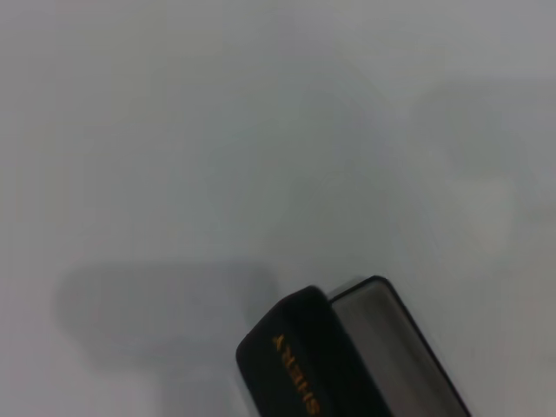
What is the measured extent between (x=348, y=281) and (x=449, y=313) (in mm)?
49

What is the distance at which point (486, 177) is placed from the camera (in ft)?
0.897

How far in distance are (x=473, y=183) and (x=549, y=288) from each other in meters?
0.062

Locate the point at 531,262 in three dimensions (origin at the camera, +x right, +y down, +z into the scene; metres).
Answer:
(0.125, 0.025, 0.258)

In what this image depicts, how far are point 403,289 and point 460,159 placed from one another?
0.077 meters

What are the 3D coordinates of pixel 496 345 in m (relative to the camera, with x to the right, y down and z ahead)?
(0.103, 0.062, 0.246)

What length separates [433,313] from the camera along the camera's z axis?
0.825 feet

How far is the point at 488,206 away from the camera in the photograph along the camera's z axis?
268 millimetres

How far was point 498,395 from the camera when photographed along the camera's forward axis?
9.41 inches

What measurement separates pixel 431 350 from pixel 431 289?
2.8 centimetres

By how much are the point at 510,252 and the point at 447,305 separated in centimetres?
4.2

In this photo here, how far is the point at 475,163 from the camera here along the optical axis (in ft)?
0.906

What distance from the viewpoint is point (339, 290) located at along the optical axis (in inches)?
10.03

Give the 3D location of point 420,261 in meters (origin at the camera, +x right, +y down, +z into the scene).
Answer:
(0.072, 0.024, 0.260)

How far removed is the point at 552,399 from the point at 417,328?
0.213ft

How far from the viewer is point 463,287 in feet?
0.837

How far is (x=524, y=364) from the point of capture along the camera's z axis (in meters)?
0.243

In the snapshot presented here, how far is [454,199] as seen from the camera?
270mm
